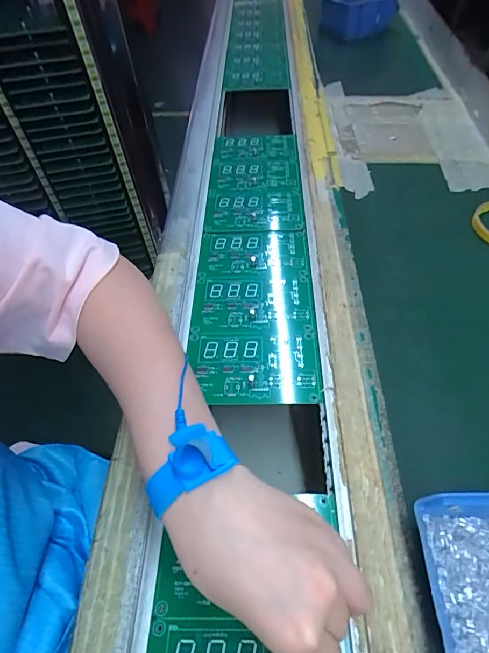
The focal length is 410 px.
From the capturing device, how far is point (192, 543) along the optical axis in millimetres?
217

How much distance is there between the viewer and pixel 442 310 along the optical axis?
431 millimetres

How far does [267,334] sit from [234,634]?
0.788 ft

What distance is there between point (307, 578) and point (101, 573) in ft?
0.514

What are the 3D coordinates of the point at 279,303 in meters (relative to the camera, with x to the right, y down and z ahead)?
(0.038, -0.025, 0.439)

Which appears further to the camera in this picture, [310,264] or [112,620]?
[310,264]

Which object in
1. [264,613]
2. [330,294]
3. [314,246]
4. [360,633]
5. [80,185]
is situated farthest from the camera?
[80,185]

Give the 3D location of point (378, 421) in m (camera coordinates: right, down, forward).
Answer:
(0.111, 0.078, 0.336)

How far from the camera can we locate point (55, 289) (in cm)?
30.3

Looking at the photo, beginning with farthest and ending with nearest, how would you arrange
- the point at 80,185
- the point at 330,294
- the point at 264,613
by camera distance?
1. the point at 80,185
2. the point at 330,294
3. the point at 264,613

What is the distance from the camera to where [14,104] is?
726 millimetres

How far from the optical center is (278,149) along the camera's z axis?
660mm

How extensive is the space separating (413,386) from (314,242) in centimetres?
21.1

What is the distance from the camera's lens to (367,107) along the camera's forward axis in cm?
74.8

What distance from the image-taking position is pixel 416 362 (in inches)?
14.35

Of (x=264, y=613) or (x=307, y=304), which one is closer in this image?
(x=264, y=613)

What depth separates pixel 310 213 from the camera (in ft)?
1.756

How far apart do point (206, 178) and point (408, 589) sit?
0.537m

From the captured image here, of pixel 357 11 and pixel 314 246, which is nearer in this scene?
pixel 314 246

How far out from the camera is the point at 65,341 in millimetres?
319

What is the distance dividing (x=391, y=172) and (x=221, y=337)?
0.380 meters

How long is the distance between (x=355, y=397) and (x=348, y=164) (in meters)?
0.399

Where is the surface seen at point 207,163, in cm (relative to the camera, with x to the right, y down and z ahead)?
(-5.7, -25.5, 63.8)
